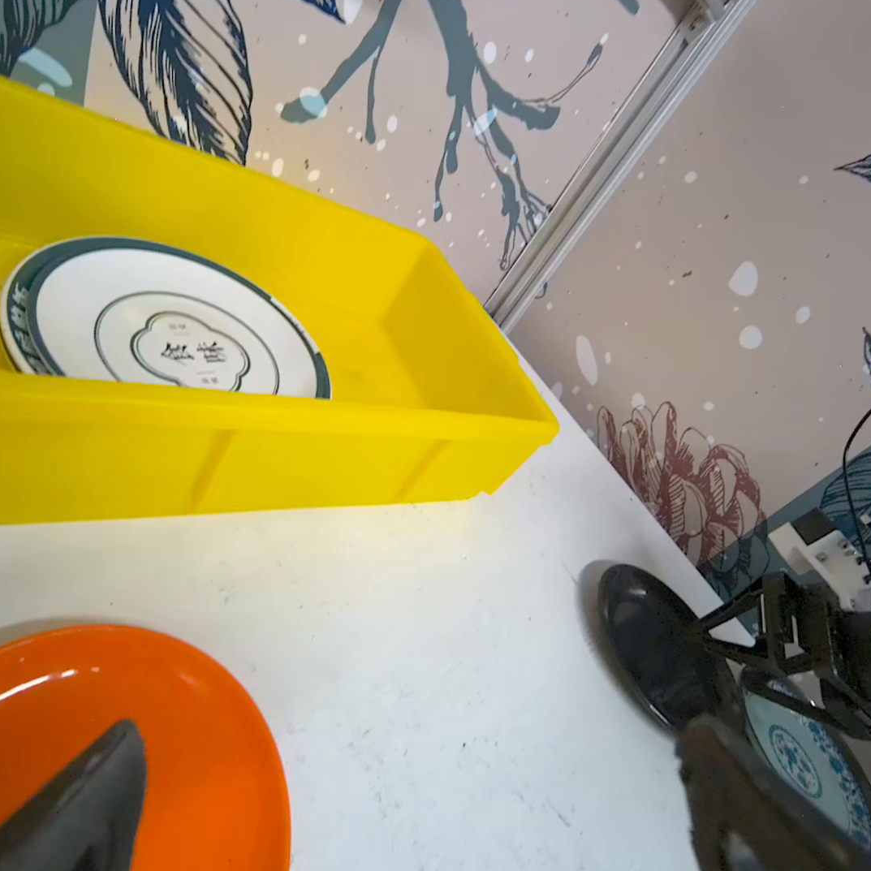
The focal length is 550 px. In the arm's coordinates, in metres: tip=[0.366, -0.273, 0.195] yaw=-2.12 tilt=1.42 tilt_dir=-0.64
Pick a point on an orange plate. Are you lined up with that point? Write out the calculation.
Orange plate: pixel (14, 766)
Where the gripper would land if lowered straight down: below the image
Error right in the image ~ -0.067 m
Error up in the image ~ 0.046 m
Image right, in the arm's axes = (cos(yaw), sin(yaw)) = (cos(-2.12), sin(-2.12)) = (-0.522, -0.853)
Image up, in the arm's axes = (-sin(yaw), cos(yaw)) = (0.853, -0.522)
Move = error right * image right + error up * image up = -0.067 * (-0.522, -0.853) + 0.046 * (0.853, -0.522) = (0.074, 0.033) m
Target = tip + move = (0.366, -0.273) + (0.074, 0.033) = (0.440, -0.240) m
Distance to move = sqrt(0.074**2 + 0.033**2) = 0.081 m
Lined up (within 0.02 m)? 0.081 >= 0.02, so no
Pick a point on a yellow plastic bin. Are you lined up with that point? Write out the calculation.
Yellow plastic bin: pixel (226, 463)
Where the gripper would land if lowered straight down: below the image
Error right in the image ~ -0.039 m
Error up in the image ~ 0.173 m
Image right, in the arm's axes = (cos(yaw), sin(yaw)) = (cos(-2.12), sin(-2.12)) = (-0.522, -0.853)
Image up, in the arm's axes = (-sin(yaw), cos(yaw)) = (0.853, -0.522)
Move = error right * image right + error up * image up = -0.039 * (-0.522, -0.853) + 0.173 * (0.853, -0.522) = (0.168, -0.057) m
Target = tip + move = (0.366, -0.273) + (0.168, -0.057) = (0.534, -0.330) m
Distance to move = sqrt(0.168**2 + (-0.057)**2) = 0.177 m
Lined up (within 0.02 m)? 0.177 >= 0.02, so no
